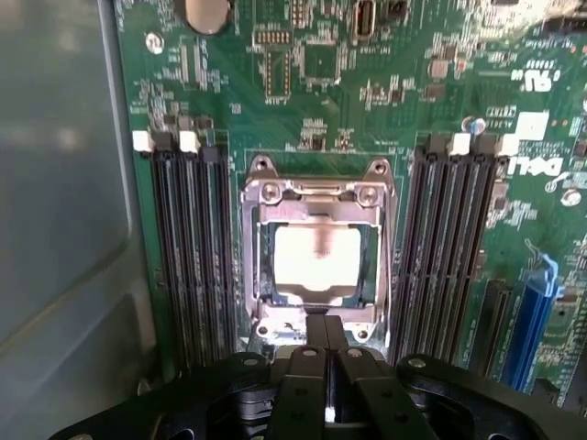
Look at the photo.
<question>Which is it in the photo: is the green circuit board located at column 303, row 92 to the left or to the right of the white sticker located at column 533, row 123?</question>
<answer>Left</answer>
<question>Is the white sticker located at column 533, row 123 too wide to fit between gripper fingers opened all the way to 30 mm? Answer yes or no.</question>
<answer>No</answer>
